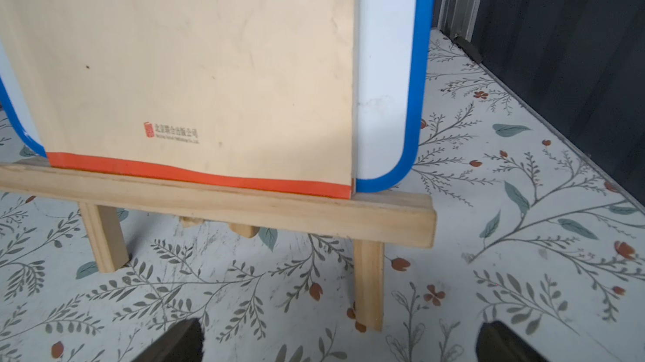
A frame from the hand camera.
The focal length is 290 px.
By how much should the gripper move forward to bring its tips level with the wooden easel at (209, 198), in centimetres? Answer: 5.3 cm
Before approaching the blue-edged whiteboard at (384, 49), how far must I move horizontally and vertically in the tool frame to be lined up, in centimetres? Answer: 1.5 cm right; 7.6 cm up
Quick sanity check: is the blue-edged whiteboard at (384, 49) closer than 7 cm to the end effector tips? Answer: No
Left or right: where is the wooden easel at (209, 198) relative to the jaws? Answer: Left
